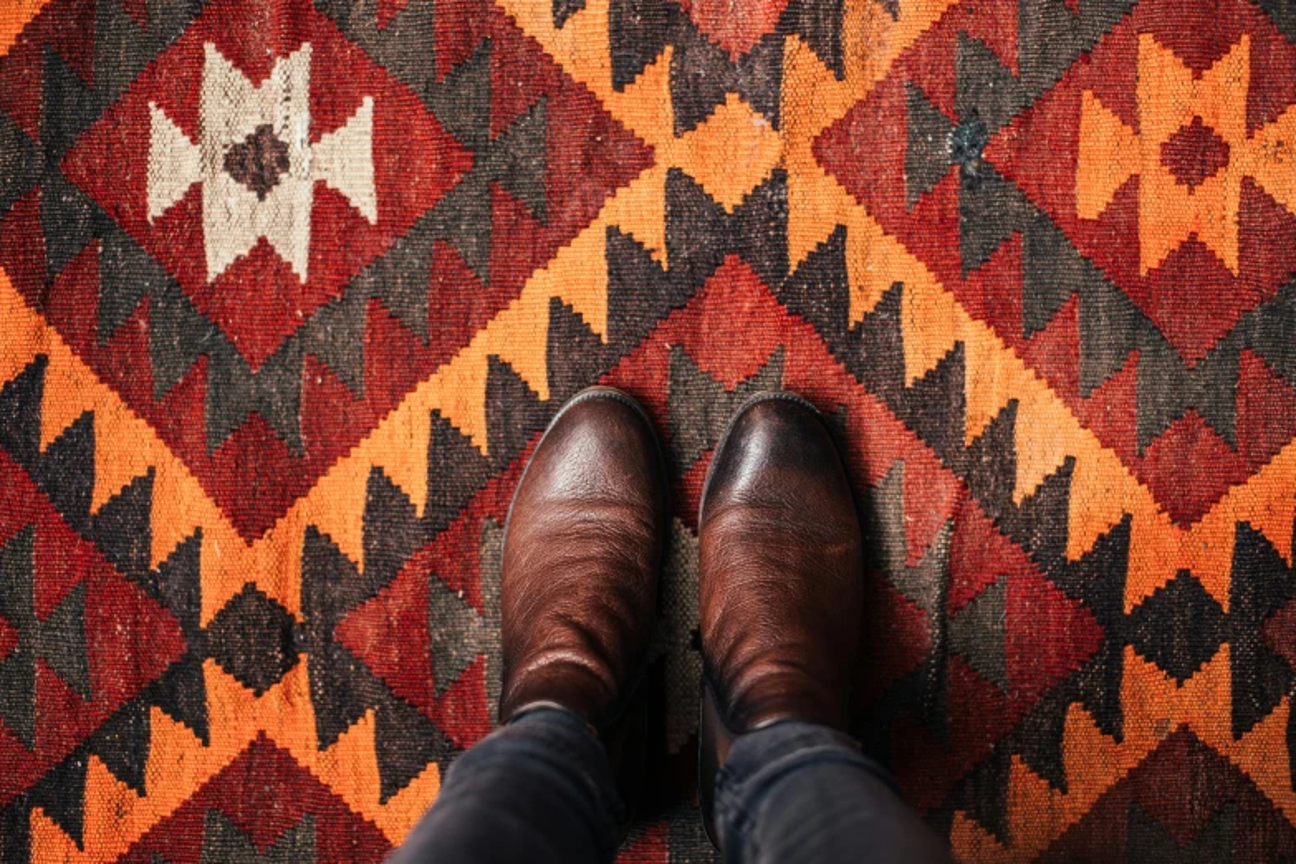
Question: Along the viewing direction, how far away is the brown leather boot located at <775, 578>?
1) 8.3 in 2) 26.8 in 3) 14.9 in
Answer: 2

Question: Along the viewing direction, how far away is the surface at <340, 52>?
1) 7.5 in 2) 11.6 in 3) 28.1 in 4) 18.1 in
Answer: 3

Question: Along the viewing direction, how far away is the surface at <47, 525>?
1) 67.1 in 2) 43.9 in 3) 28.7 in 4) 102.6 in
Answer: 3

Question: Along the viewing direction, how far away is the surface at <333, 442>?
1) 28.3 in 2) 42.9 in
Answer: 1

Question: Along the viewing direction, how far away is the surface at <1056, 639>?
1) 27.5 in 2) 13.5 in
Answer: 1

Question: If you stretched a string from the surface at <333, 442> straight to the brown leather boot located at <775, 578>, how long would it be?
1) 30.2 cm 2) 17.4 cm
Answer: 1

